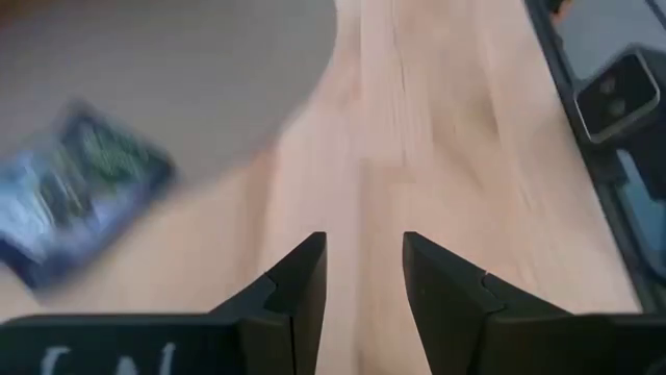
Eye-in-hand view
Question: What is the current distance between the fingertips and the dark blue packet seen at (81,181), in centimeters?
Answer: 14 centimeters

